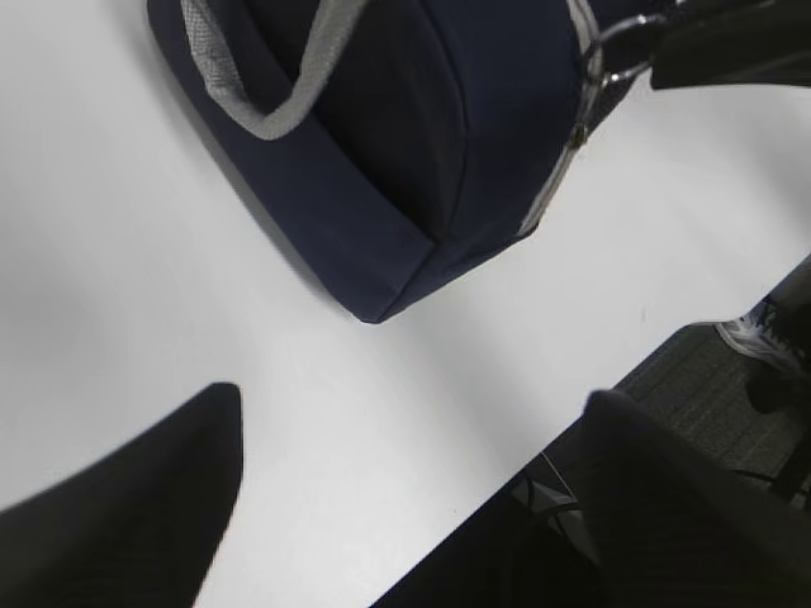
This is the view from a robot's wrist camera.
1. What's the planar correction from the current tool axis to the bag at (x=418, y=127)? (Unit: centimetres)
Go 0.1 centimetres right and 4.5 centimetres up.
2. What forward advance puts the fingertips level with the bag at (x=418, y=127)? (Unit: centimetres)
About 11.9 centimetres, forward only.
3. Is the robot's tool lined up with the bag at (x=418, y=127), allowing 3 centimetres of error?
No
